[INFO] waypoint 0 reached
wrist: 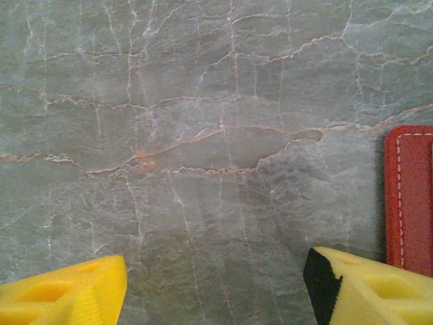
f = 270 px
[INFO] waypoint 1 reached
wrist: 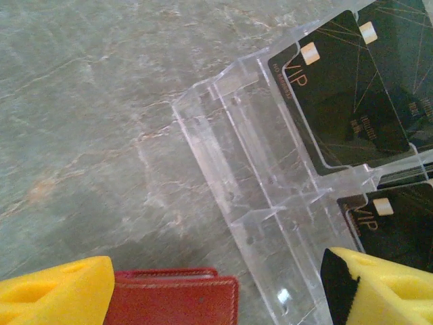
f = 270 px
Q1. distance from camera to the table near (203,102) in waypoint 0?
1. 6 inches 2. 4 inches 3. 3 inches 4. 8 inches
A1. 2. 4 inches

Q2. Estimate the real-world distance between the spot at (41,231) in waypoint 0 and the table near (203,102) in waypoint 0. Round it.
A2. 4 inches.

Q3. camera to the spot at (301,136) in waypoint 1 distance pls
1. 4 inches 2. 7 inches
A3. 2. 7 inches

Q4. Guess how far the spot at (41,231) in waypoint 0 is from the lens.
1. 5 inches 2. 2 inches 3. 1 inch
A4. 1. 5 inches

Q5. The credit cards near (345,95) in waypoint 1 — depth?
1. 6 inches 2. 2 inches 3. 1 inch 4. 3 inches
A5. 1. 6 inches

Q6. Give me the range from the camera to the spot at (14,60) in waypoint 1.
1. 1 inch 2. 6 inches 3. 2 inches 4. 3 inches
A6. 2. 6 inches

